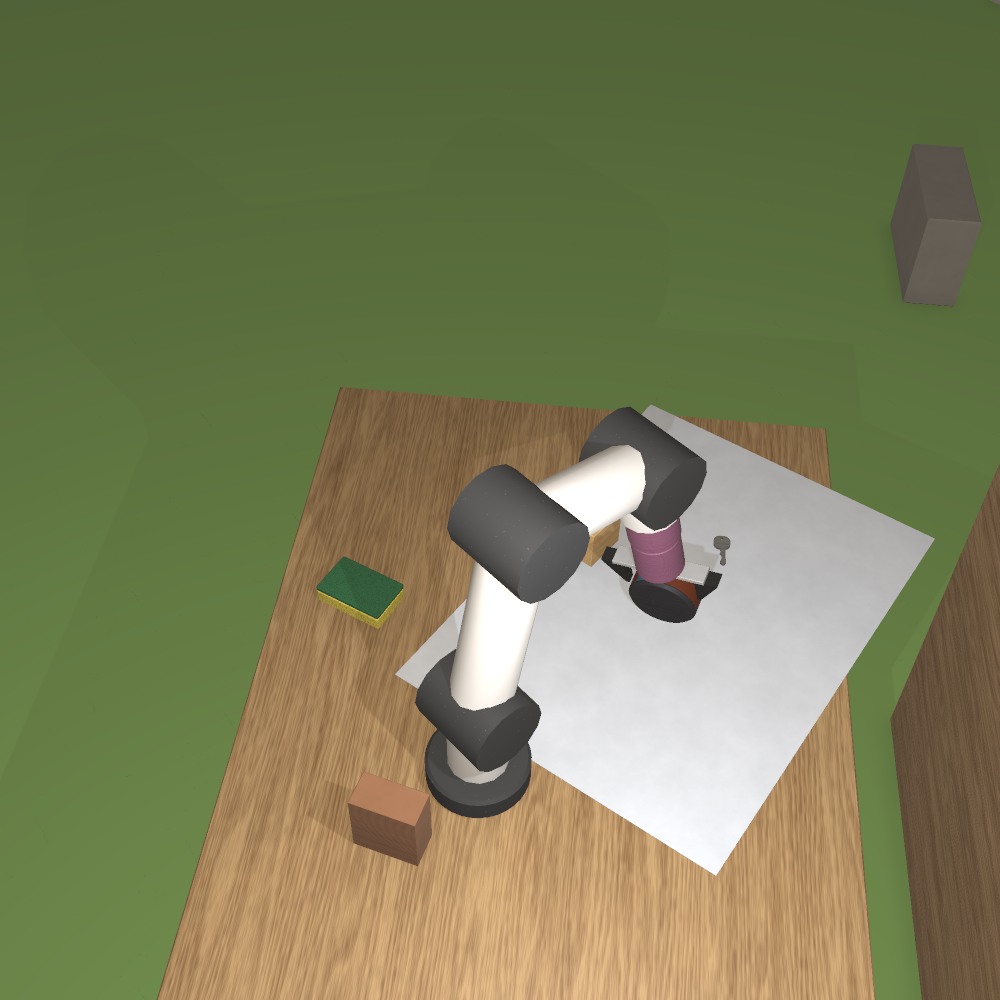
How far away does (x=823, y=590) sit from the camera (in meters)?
1.640

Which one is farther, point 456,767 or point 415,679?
point 415,679

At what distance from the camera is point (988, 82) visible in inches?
157.04

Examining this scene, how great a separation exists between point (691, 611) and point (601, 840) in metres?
0.289

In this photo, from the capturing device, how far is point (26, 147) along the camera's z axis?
12.055 ft

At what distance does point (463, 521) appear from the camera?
1183 millimetres

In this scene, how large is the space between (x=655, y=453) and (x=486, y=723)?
1.069 ft

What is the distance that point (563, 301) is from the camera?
10.548ft

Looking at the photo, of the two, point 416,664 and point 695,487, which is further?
point 416,664

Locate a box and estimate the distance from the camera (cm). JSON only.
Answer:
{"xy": [390, 818], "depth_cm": 131.6}

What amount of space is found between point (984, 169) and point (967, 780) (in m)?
2.339

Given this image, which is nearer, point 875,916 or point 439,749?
point 439,749

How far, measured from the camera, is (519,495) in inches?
46.16

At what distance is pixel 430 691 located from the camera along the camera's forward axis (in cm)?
133.8

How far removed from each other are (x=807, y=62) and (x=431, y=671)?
130.80 inches

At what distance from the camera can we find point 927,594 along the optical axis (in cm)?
257.9

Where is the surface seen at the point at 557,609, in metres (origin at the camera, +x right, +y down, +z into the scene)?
(0.073, 0.140, 1.615)

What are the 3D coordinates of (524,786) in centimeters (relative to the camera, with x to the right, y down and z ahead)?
(2.7, 32.0, 141.7)

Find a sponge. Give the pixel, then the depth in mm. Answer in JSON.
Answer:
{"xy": [360, 592], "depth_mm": 1597}
